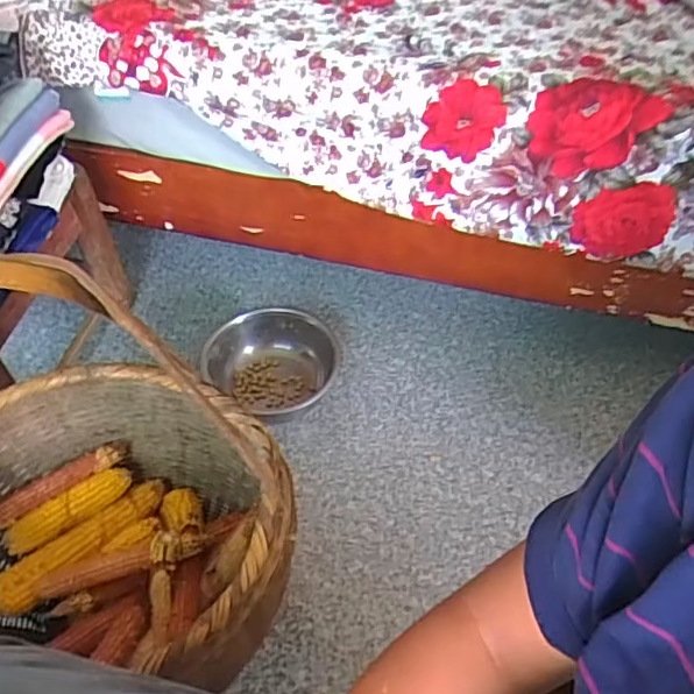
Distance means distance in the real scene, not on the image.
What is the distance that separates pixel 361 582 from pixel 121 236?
847 mm

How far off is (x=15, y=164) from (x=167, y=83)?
0.244 m

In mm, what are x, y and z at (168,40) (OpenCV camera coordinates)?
(-247, -425, 901)

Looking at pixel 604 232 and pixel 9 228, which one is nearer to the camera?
pixel 9 228

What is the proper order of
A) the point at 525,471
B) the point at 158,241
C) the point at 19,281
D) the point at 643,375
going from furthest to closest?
the point at 158,241, the point at 643,375, the point at 525,471, the point at 19,281

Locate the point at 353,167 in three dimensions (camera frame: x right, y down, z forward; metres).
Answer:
(0.010, -0.276, 0.999)

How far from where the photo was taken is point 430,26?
98.8cm

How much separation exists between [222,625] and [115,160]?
77.9cm

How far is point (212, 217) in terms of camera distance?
1.111 meters

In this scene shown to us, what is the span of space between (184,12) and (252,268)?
510 millimetres

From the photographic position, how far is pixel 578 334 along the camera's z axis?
1.229 meters

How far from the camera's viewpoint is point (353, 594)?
898mm

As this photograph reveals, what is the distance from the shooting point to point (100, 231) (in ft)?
3.624

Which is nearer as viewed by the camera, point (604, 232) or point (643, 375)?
point (604, 232)

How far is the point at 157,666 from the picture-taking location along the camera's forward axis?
1.784 feet

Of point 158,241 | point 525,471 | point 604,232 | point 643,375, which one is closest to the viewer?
point 604,232

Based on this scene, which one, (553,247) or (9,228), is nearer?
(9,228)

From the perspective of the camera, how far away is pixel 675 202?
34.22 inches

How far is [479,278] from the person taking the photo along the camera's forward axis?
105.0 cm

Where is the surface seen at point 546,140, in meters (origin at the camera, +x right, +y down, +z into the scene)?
(0.262, -0.271, 0.854)

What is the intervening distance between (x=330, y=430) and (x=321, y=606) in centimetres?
28.7

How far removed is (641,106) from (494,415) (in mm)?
516

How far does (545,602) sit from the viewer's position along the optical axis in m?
0.352
